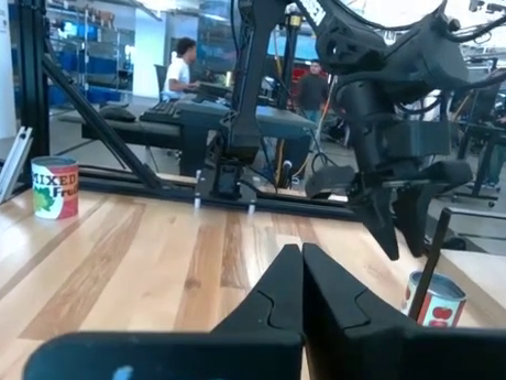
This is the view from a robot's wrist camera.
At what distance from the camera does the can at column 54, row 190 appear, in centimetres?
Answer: Around 55.4 cm.
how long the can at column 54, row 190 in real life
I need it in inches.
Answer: Best guess, 4.0 in.
